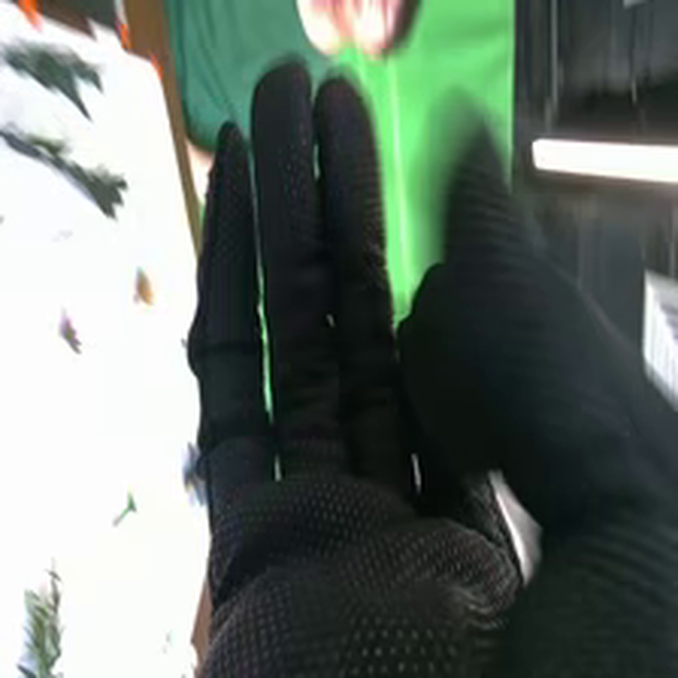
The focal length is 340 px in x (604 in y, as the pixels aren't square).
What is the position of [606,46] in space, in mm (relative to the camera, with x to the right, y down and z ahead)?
(1799, -1110, 2306)

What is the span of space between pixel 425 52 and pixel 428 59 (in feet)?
0.06

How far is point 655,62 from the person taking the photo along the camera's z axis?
205.0 cm

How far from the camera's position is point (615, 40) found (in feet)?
7.32

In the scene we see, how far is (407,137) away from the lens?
1.45m

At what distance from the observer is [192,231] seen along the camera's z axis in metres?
0.41

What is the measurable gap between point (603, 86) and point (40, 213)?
123.08 inches

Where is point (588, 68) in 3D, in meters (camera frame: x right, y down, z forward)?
(1.793, -1.101, 2.466)

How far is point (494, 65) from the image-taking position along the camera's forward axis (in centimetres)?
145.0

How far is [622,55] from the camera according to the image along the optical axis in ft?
7.27

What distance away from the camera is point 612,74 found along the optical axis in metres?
2.31

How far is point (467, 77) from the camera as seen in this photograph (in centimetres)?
144.1

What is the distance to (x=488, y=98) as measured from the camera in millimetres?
1466

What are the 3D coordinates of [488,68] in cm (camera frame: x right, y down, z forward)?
(62.4, -64.4, 144.7)
